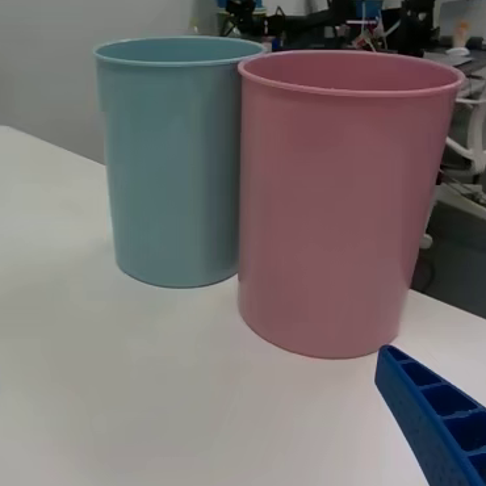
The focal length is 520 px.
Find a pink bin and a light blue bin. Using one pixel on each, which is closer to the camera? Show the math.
Pink bin: pixel (338, 180), depth: about 35.2 cm
Light blue bin: pixel (171, 128), depth: about 44.0 cm
Compare the depths: 35.2 < 44.0
Closer: pink bin
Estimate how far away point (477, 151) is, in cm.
208.2
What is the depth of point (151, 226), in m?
0.49
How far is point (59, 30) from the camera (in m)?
1.67
